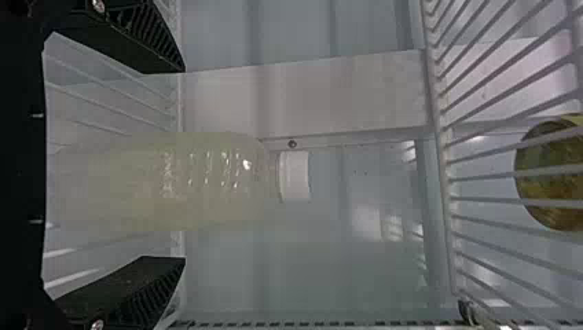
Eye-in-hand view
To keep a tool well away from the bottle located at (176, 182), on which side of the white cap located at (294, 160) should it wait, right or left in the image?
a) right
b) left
a
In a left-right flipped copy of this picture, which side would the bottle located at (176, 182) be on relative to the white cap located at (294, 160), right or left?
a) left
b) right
b
